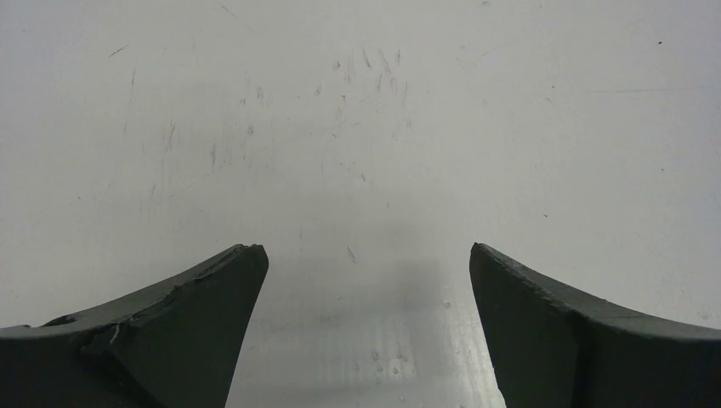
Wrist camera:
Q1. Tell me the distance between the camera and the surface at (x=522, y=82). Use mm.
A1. Around 240mm.

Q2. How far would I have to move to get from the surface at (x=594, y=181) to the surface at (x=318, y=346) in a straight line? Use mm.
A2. Best guess: 186mm.

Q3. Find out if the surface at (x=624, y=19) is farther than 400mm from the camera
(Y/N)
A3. N.

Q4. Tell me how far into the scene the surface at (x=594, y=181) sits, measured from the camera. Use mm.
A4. The surface at (x=594, y=181) sits about 219mm away.

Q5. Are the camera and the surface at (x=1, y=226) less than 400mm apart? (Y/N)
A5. Y.

